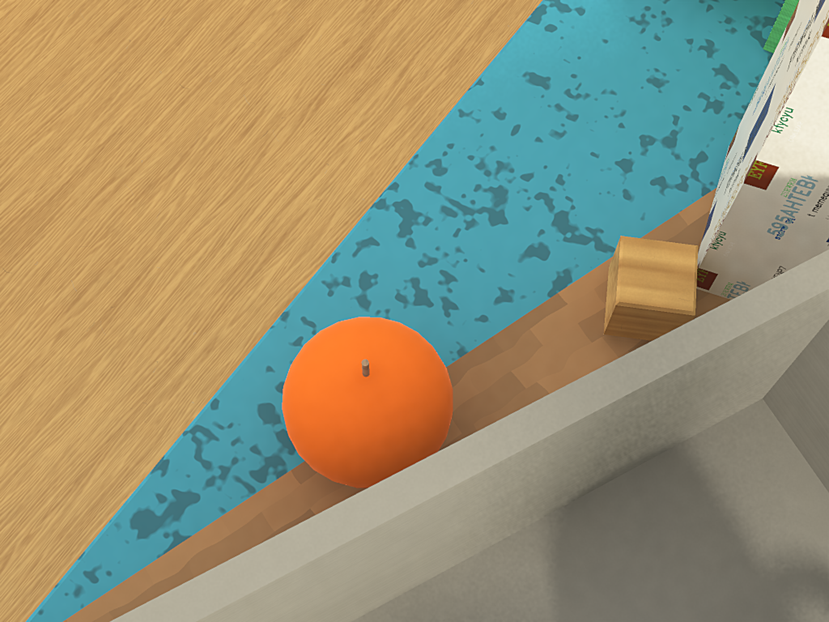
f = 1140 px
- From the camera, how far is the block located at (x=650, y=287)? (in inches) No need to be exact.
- around 17 inches
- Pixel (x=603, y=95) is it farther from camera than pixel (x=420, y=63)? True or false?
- false
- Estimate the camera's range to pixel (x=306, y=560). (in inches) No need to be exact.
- around 12 inches
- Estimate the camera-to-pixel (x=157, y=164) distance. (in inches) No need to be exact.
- around 62 inches
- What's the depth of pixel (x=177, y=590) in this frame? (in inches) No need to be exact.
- around 12 inches
